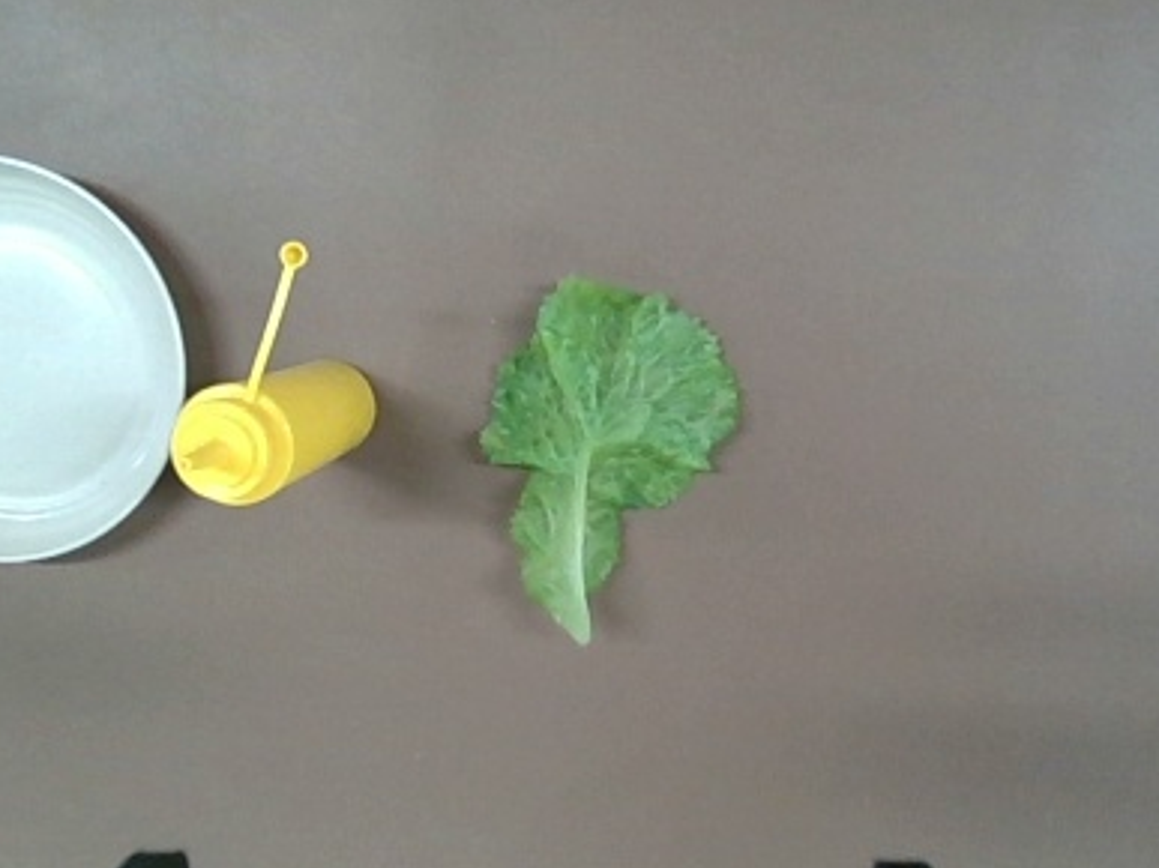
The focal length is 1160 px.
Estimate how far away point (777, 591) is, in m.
0.60
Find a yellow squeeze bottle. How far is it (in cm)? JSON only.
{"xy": [256, 438], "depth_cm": 43.4}
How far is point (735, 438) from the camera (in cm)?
58.4
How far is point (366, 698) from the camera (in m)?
0.61
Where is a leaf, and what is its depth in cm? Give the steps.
Pixel: (615, 402)
Edges: (515, 542), (679, 309)
Span in pixels = √((679 − 515)² + (542 − 309)²) = 285 px
Actual span ≈ 14.0 cm
Depth = focal length × actual span ÷ span in pixels = 1160 × 14.0 ÷ 285 = 57.0 cm
